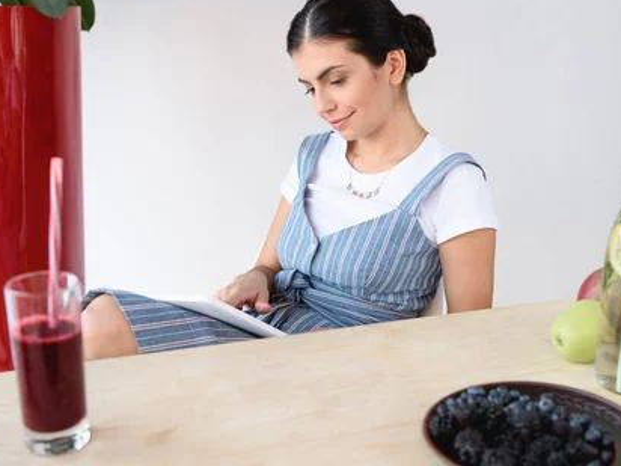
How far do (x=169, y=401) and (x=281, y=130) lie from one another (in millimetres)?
1602

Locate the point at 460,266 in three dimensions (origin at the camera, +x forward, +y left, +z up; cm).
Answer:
(158, -29, -6)

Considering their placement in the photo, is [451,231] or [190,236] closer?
[451,231]

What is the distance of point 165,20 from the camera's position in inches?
90.1

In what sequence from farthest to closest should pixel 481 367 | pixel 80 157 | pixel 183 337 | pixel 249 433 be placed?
pixel 80 157
pixel 183 337
pixel 481 367
pixel 249 433

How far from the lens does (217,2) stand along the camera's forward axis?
2319 millimetres

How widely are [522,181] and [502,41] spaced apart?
48cm

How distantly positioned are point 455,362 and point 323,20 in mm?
824

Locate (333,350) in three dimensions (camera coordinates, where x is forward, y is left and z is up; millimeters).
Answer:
(1108, -32, -159)

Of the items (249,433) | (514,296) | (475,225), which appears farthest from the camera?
(514,296)

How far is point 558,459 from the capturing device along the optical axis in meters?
0.77

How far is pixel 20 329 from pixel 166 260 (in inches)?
67.4

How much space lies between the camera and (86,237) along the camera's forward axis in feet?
7.98

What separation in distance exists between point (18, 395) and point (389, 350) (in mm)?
471

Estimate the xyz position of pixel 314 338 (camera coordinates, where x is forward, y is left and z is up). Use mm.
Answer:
(1146, -6, -147)

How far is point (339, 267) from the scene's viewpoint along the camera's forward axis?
5.39 ft

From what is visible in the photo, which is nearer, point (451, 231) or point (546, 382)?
point (546, 382)

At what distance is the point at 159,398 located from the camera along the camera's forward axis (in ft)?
3.19

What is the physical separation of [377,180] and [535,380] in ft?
2.51

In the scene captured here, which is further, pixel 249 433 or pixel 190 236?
pixel 190 236

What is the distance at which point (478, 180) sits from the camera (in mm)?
1610

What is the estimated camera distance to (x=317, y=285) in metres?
1.69

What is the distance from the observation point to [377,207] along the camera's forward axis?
1.68m
